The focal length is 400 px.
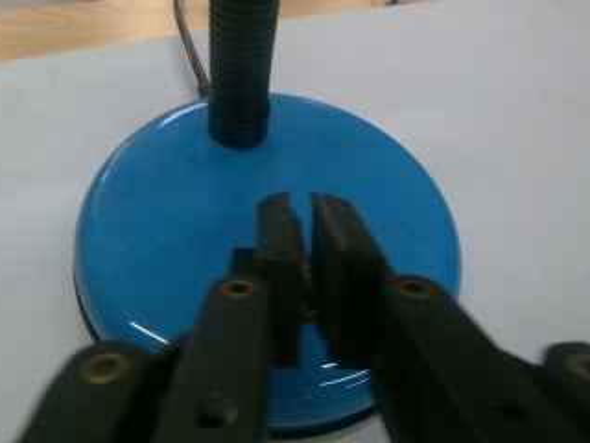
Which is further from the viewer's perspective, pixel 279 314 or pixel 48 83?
pixel 48 83

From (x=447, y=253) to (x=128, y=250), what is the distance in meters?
0.107

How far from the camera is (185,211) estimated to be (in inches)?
5.31

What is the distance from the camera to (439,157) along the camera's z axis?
208 mm

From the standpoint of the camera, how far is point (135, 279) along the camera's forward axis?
4.66 inches

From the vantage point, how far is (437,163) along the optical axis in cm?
20.5

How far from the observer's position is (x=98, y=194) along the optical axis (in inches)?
5.30

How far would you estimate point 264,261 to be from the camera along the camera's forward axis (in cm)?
7.8

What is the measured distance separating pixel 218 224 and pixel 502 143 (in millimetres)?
168

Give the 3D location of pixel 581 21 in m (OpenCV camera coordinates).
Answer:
(0.221, -0.155, 0.329)

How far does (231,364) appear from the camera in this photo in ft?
0.182

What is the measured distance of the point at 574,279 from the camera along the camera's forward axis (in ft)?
0.568

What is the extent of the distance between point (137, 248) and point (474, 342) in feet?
0.328

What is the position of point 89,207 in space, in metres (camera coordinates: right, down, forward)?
(-0.071, -0.005, 0.132)

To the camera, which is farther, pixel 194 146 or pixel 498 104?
pixel 498 104

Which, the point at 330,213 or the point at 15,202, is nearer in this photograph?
the point at 330,213

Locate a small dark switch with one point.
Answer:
(244, 261)

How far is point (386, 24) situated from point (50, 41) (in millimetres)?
232
